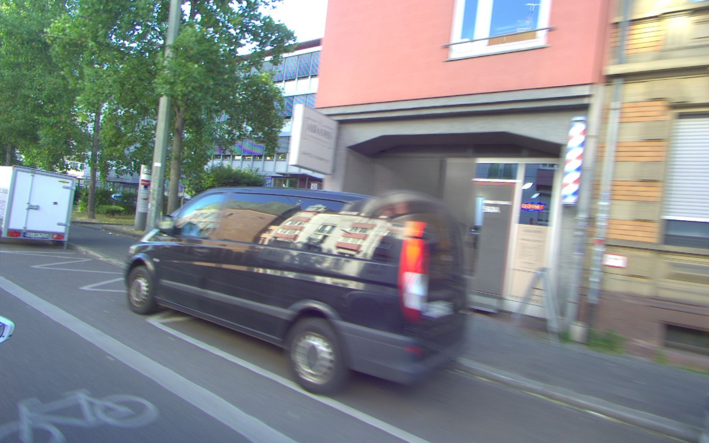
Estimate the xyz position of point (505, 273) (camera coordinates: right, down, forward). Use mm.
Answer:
(3164, 858, 7703)

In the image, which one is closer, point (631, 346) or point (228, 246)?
point (228, 246)

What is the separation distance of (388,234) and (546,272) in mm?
4422

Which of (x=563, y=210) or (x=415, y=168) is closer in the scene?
(x=563, y=210)

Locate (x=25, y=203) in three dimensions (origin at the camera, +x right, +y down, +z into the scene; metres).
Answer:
(-8.70, -0.70, 9.59)

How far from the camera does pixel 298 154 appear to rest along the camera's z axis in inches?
307

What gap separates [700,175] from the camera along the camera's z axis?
221 inches

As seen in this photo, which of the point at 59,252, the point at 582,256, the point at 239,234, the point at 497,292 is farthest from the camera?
the point at 59,252

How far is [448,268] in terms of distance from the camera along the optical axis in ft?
11.2

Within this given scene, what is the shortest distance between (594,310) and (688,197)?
2.23 metres

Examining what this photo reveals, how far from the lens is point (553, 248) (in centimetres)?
726

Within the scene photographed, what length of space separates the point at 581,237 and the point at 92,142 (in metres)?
22.0

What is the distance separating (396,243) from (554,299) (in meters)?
4.78

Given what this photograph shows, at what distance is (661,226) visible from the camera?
573 centimetres

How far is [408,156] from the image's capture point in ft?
30.5

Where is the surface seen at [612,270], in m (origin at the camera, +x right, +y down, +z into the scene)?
(4.15, 0.60, 5.89)

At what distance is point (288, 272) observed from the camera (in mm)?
3472

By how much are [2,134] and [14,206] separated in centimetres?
1715

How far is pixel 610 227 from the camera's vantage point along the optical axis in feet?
19.5

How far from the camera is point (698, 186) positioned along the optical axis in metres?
5.64

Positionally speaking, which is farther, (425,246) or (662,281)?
(662,281)

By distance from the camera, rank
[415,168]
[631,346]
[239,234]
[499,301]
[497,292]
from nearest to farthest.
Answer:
[239,234]
[631,346]
[499,301]
[497,292]
[415,168]

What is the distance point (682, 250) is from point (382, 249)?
17.6 feet
